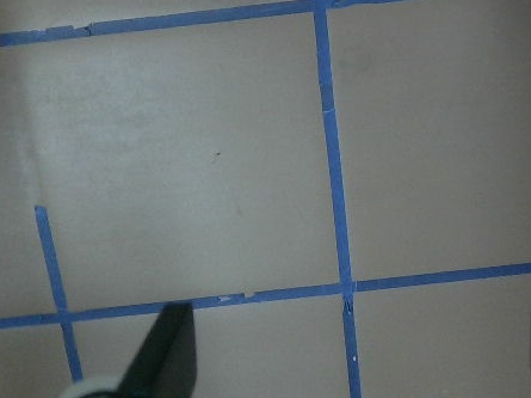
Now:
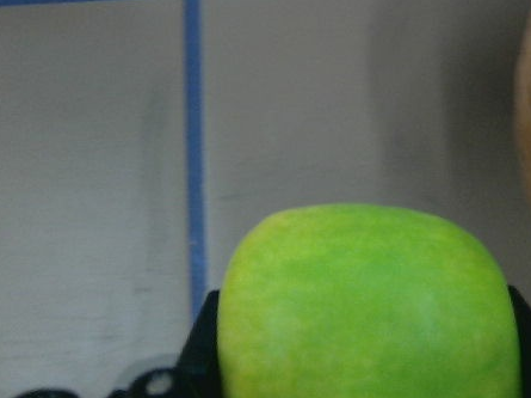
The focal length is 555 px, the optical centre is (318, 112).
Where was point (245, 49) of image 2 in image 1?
out of view
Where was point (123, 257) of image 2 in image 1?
out of view
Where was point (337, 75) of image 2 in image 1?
out of view
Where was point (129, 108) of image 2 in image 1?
out of view
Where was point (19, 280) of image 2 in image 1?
out of view
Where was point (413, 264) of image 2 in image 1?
out of view
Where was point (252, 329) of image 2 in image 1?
out of view
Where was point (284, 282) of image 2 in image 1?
out of view
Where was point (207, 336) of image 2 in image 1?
on the gripper
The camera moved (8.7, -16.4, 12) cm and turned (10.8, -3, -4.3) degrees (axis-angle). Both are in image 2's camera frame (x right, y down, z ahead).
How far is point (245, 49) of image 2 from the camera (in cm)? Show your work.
Same point in image 1: out of view, so can't triangulate
Depth by eye ≈ 30.5 cm
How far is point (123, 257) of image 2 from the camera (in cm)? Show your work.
Same point in image 1: out of view, so can't triangulate
Depth by eye ≈ 31.1 cm
